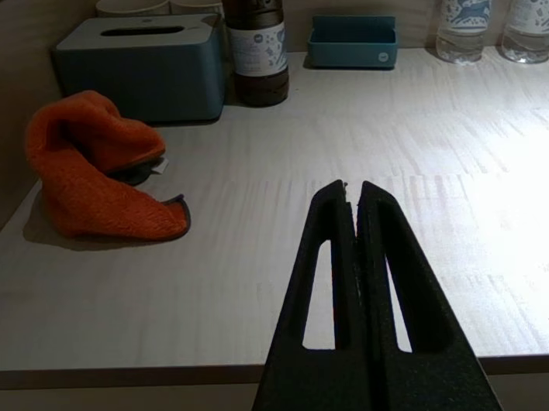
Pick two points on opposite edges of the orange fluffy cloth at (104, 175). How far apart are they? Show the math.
True size ≈ 12.0 cm
Endpoints: (75, 94), (126, 236)
Size in the image = √((126 − 75)² + (236 − 94)²) = 151 px
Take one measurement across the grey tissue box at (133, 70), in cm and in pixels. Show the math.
True size ≈ 16.9 cm
Endpoints: (56, 73), (221, 67)
Size in the image = √((221 − 56)² + (73 − 67)²) = 165 px
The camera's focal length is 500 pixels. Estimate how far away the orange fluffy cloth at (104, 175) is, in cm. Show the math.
Depth = focal length × true size ÷ size in the image = 500 × 12.0 ÷ 151 = 39.7 cm
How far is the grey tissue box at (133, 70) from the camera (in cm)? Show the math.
Depth = focal length × true size ÷ size in the image = 500 × 16.9 ÷ 165 = 51.2 cm
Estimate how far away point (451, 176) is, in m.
0.463
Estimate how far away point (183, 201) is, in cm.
43.4
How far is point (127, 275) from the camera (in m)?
0.377
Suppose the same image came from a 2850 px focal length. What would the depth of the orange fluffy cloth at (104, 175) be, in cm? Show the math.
Depth = focal length × true size ÷ size in the image = 2850 × 12.0 ÷ 151 = 226.5 cm
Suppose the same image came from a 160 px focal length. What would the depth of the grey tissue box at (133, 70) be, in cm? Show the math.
Depth = focal length × true size ÷ size in the image = 160 × 16.9 ÷ 165 = 16.4 cm
